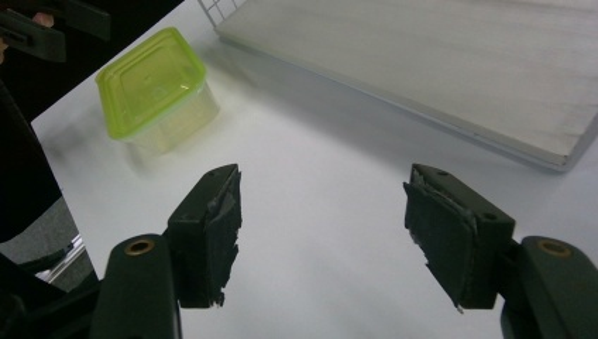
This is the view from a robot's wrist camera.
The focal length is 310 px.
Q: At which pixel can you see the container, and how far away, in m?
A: x=157, y=88, 0.306 m
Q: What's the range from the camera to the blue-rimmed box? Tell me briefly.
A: I'd need a view that shows the blue-rimmed box, and this one doesn't.
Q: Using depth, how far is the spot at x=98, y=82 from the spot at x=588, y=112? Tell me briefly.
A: As the crow flies, the spot at x=98, y=82 to the spot at x=588, y=112 is 0.441 m.
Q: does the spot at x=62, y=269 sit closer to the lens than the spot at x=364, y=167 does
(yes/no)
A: No
